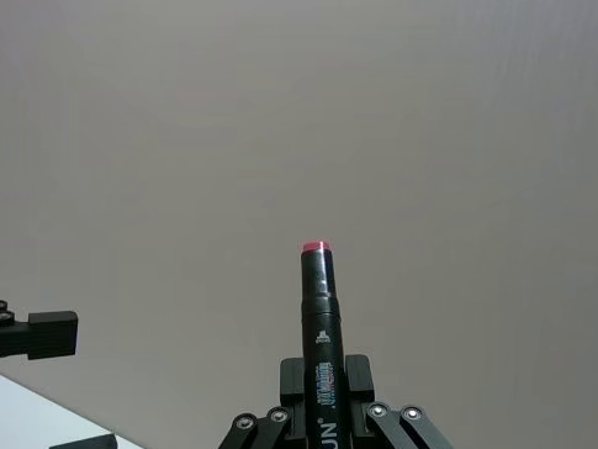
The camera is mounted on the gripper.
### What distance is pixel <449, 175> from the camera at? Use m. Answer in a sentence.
From the viewpoint of this photo, pixel <449, 175> is 0.33 meters away.

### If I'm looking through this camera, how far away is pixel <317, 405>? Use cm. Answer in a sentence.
From the viewpoint of this photo, pixel <317, 405> is 14 centimeters away.

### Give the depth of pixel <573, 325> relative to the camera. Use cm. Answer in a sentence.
The depth of pixel <573, 325> is 29 centimeters.

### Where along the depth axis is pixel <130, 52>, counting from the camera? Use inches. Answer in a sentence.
Relative to the camera, pixel <130, 52> sits at a depth of 18 inches.

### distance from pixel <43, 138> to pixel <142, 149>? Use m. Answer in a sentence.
As the crow flies, pixel <43, 138> to pixel <142, 149> is 0.14 meters.

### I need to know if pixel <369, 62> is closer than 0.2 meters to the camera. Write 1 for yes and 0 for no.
0

